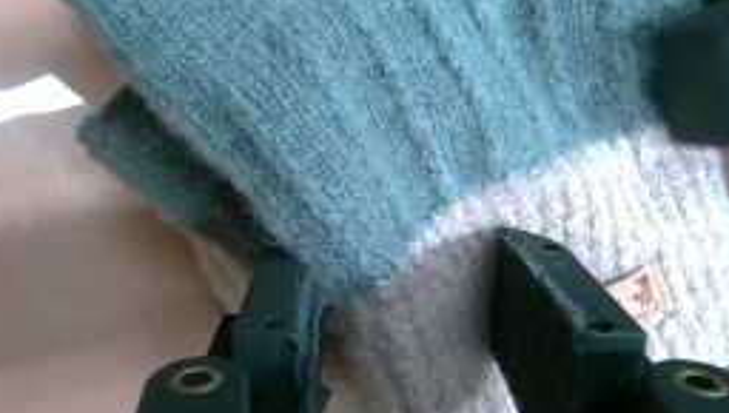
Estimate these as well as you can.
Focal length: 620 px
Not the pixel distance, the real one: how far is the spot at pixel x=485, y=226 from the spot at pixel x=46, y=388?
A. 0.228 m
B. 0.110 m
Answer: B. 0.110 m
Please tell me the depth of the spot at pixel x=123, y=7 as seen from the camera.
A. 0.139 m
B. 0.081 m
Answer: B. 0.081 m
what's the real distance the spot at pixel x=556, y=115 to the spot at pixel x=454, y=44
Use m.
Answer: 0.019 m
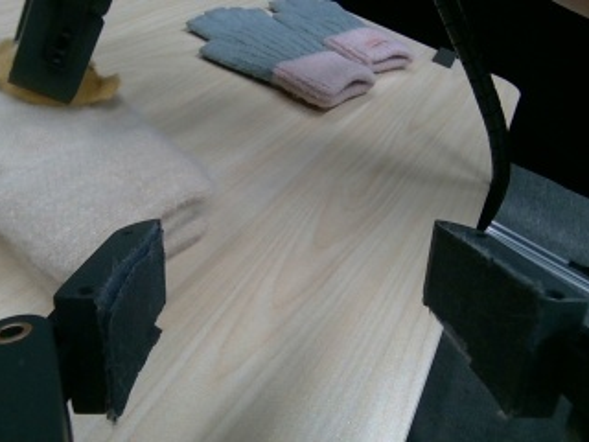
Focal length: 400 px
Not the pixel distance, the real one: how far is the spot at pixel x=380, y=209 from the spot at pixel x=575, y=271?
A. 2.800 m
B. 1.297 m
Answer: B. 1.297 m
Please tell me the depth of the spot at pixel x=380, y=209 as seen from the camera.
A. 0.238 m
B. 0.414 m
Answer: A. 0.238 m
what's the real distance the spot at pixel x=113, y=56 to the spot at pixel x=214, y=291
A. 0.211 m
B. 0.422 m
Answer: A. 0.211 m
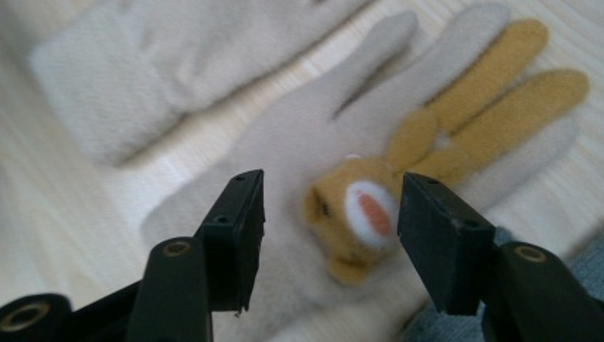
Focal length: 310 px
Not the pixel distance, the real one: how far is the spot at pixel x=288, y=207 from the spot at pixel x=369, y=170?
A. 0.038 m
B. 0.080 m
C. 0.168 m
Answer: A. 0.038 m
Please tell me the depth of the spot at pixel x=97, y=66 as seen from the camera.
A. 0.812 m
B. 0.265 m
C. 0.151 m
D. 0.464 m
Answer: C. 0.151 m
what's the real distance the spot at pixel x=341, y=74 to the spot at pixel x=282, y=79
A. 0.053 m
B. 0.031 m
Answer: B. 0.031 m
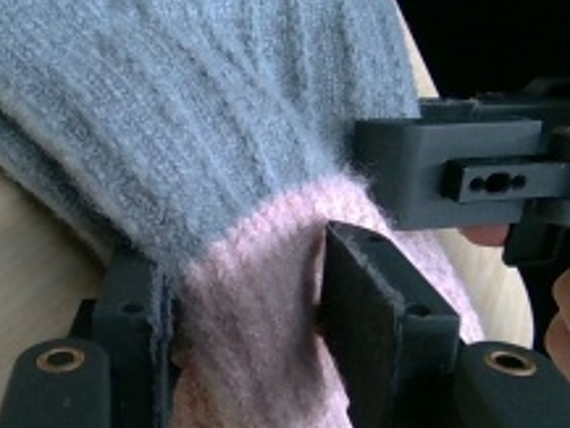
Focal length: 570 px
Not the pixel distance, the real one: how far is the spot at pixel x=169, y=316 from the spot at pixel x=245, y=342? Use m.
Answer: 0.013 m
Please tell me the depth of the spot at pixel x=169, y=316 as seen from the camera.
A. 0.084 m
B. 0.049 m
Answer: A. 0.084 m
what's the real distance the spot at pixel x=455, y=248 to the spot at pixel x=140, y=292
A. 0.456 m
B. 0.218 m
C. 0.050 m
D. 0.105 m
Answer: B. 0.218 m
